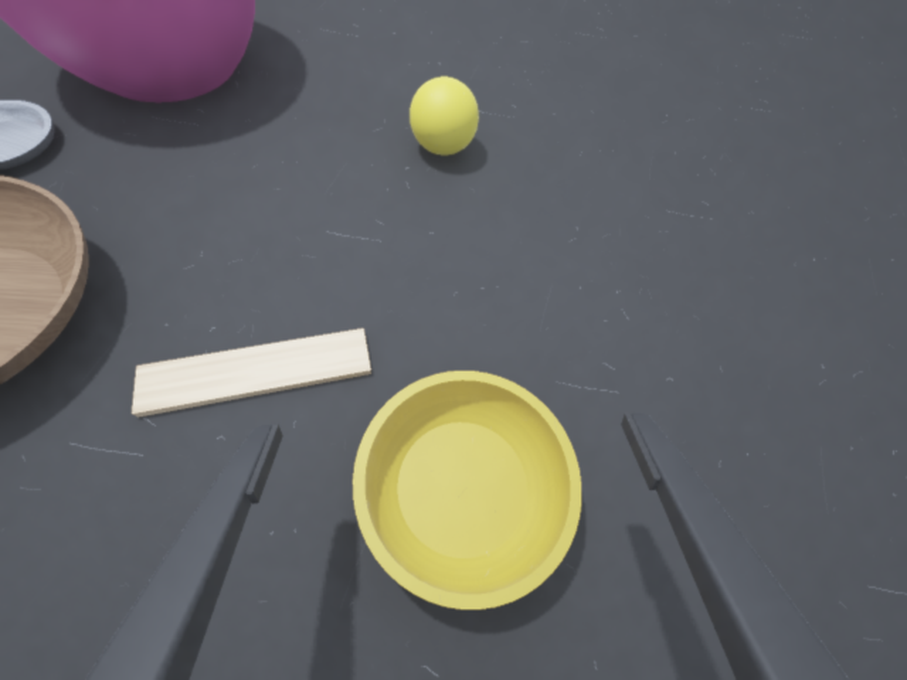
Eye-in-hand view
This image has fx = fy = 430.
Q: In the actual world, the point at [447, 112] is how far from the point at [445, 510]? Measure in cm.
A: 21.4
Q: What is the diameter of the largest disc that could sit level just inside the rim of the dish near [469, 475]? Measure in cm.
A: 7.8
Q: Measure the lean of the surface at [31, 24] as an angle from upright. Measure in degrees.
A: 8
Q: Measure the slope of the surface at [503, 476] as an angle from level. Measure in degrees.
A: 0
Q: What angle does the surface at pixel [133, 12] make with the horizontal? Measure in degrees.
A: 86
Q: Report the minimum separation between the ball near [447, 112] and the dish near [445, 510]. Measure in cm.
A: 15.3
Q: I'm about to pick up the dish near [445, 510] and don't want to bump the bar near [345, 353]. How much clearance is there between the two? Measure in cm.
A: 2.7
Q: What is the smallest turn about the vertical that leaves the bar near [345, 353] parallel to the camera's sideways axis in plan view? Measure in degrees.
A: 14
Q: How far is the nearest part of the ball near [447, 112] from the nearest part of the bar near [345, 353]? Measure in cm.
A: 12.9
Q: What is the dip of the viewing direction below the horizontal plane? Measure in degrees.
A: 61
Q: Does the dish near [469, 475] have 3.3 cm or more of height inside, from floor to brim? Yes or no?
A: No.
